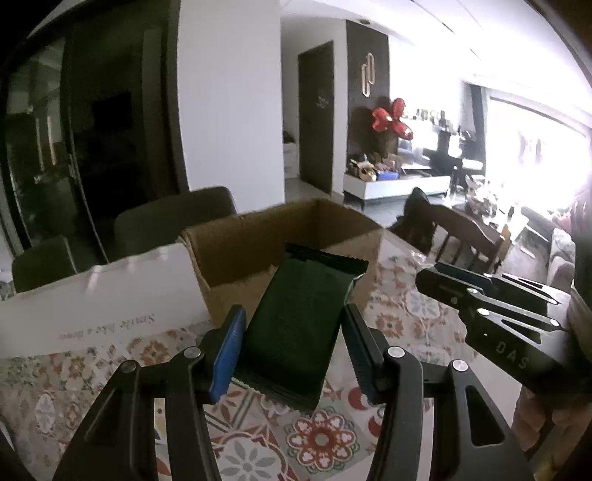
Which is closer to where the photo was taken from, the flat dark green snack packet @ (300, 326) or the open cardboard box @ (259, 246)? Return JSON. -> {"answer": "flat dark green snack packet"}
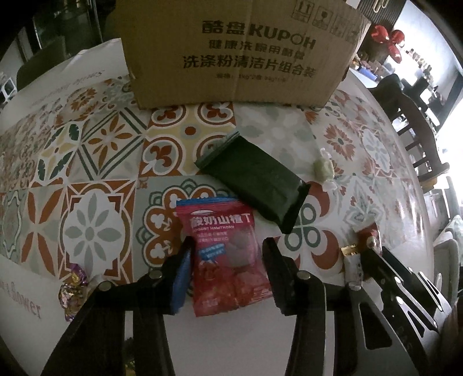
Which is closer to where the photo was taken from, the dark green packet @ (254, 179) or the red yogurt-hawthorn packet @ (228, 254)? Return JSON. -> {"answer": "red yogurt-hawthorn packet"}
